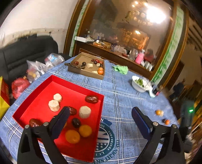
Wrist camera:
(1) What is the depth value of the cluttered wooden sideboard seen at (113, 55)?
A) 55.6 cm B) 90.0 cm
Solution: B)
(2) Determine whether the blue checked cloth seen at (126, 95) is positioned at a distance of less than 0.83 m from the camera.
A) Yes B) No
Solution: A)
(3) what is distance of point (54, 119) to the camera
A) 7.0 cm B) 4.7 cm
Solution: A)
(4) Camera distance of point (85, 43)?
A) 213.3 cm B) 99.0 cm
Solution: B)
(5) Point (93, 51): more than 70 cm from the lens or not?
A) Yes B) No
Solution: A)
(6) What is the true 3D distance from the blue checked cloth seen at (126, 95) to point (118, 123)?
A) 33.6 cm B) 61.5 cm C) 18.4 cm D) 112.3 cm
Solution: C)
